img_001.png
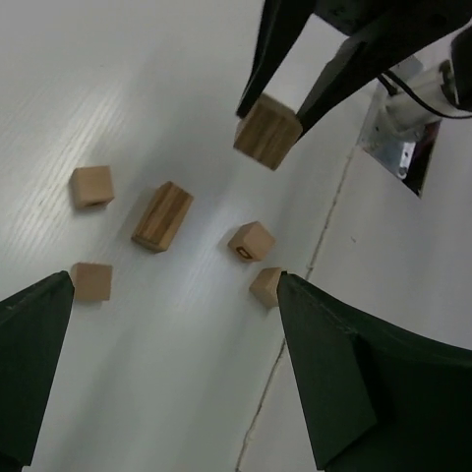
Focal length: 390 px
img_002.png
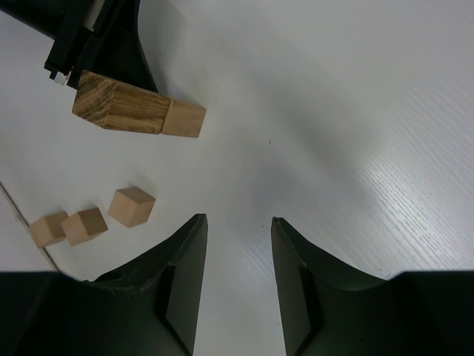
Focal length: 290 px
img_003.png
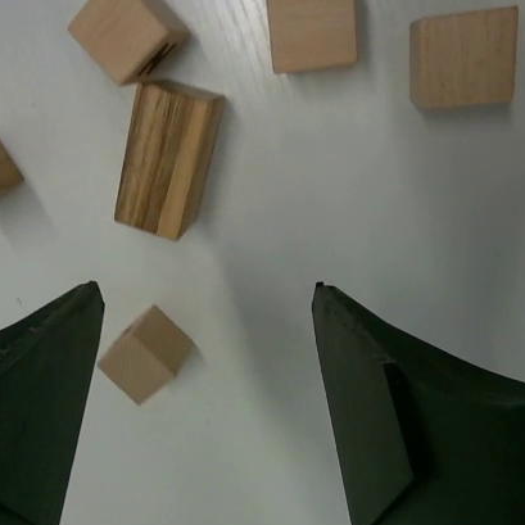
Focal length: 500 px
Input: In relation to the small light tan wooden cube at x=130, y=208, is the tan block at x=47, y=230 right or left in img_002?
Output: left
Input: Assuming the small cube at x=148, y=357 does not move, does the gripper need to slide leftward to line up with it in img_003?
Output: Yes
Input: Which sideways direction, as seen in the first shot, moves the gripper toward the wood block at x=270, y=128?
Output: right
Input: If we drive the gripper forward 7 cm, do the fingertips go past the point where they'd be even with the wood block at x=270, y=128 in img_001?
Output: No
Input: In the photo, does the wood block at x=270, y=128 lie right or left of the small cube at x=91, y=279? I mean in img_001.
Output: right
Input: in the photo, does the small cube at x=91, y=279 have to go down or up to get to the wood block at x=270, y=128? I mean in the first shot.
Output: up
